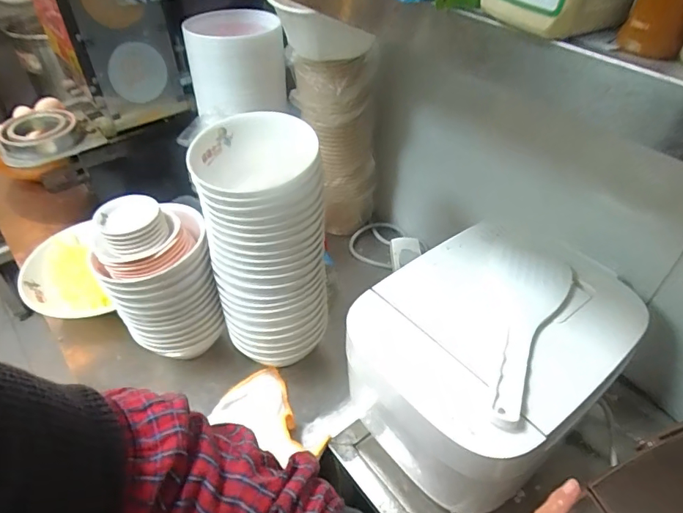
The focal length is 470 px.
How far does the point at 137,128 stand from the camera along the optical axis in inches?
32.95

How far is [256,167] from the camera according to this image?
24.27 inches

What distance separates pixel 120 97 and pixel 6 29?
155.6cm

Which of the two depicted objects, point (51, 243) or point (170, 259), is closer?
point (170, 259)

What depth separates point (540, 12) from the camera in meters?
0.264

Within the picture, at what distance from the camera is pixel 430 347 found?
1.577 feet

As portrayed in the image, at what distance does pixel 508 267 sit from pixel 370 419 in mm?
280

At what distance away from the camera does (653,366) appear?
63.1cm

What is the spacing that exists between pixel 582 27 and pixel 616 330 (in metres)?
0.347

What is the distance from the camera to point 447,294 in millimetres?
533

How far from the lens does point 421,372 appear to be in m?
0.465

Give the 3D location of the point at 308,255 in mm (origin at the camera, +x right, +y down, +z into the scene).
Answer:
(-39, -1, 567)

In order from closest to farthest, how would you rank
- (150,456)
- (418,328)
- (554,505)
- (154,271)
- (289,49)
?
1. (150,456)
2. (554,505)
3. (418,328)
4. (154,271)
5. (289,49)

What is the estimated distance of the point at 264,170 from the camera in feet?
2.041

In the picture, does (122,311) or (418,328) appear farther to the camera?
(122,311)

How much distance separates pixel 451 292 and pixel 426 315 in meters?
0.048

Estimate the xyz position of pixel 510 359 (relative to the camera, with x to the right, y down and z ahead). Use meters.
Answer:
(0.166, 0.101, 0.462)

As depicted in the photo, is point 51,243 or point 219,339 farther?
point 51,243

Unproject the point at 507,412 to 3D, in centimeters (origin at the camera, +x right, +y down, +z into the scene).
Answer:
(14.7, 13.9, 41.7)

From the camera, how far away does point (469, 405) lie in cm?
43.5

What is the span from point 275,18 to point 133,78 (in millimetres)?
253

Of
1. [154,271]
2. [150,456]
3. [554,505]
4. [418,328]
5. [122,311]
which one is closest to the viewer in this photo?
[150,456]

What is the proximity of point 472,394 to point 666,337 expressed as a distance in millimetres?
347
